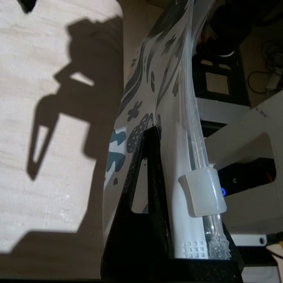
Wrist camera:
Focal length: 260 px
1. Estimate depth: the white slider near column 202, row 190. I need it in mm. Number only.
67
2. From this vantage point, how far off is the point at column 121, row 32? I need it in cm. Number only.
30.3
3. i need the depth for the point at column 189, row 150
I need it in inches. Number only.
2.9
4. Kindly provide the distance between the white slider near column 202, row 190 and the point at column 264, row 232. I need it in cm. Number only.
37.9
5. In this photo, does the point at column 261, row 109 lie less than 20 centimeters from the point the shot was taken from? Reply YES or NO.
NO
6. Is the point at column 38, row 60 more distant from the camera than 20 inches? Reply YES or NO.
NO
